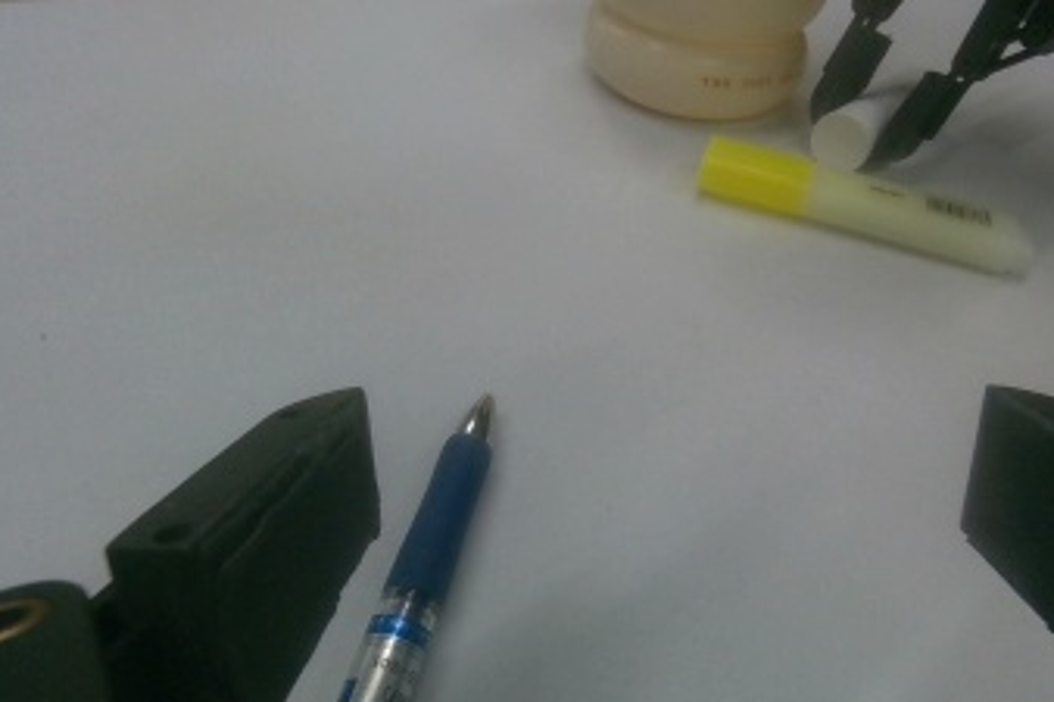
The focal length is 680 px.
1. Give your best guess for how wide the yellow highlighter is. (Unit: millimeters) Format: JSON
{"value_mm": 20}
